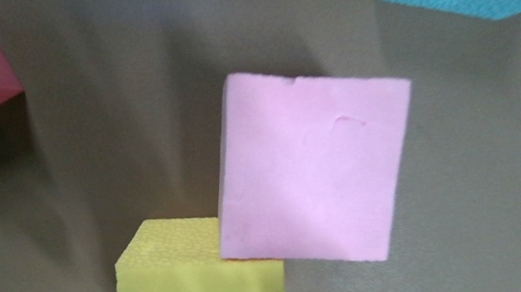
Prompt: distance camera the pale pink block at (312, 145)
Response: 122 mm

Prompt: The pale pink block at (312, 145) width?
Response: 59 mm

